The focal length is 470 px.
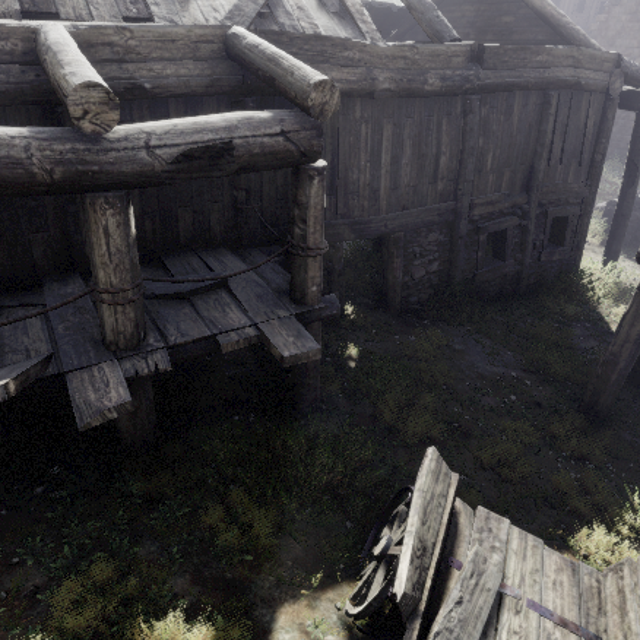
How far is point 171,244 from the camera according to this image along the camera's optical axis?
718 centimetres

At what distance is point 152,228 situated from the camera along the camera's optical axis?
6931 millimetres

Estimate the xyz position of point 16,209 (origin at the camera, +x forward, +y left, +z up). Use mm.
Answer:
(6025, 3846, 1409)

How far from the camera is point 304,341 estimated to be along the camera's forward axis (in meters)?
5.51

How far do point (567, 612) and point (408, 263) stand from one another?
7.07 metres

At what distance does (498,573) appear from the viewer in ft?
12.5

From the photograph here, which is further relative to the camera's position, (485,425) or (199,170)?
(485,425)

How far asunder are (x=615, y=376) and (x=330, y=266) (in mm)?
5113

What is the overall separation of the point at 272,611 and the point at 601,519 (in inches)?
167

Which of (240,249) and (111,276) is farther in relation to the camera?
(240,249)

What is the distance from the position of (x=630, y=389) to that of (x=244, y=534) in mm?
7963

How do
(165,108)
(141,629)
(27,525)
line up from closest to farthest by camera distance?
(141,629)
(27,525)
(165,108)

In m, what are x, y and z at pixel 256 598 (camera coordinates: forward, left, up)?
(4.19, 0.56, -2.46)

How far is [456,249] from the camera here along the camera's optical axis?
33.7 feet

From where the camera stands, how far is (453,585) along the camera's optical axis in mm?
3639

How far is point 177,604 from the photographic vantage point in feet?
13.2

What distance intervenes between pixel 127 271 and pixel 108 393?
4.05 ft

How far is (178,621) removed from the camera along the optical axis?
3.89 metres

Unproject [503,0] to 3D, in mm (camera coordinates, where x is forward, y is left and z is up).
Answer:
(12652, -5068, 8820)

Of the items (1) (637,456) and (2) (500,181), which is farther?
(2) (500,181)

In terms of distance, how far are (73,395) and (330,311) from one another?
3.19 metres

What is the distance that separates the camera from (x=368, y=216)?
29.0 ft

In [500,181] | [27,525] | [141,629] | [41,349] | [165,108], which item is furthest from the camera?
[500,181]
